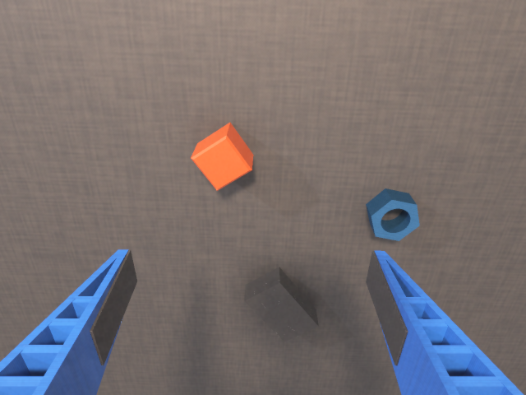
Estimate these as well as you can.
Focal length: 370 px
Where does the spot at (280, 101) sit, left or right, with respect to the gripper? Right.
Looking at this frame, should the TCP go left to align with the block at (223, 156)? Yes.
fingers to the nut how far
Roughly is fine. ~17 cm.
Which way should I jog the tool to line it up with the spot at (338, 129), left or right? Right.
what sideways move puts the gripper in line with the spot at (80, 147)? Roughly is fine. 12 cm to the left.
